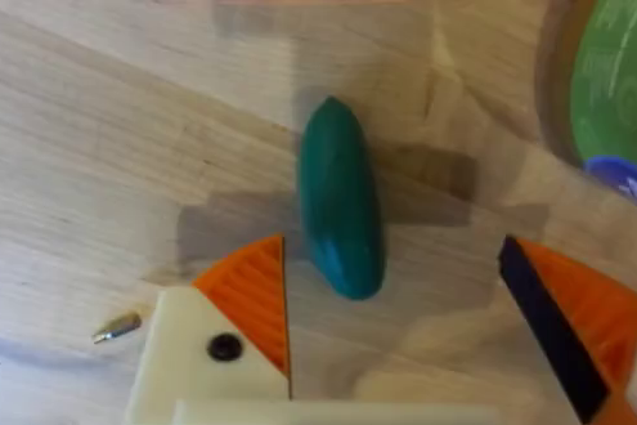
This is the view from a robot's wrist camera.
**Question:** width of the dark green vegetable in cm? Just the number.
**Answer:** 3

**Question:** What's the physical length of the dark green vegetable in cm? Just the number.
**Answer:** 9

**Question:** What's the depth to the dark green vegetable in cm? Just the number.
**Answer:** 19

